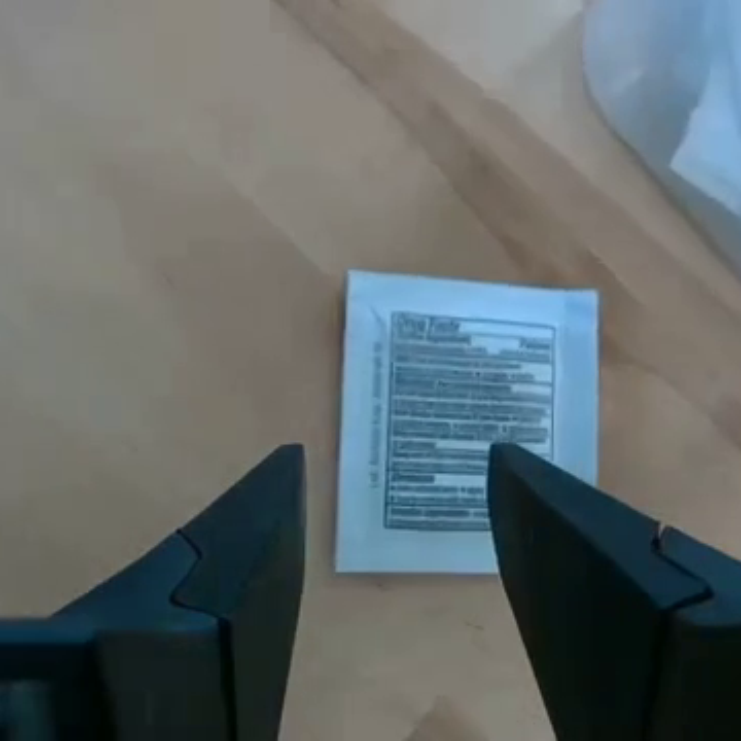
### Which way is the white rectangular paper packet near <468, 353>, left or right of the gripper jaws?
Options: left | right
right

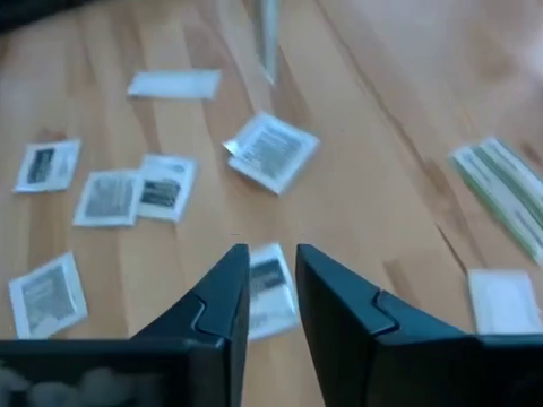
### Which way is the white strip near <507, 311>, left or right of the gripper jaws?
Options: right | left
right

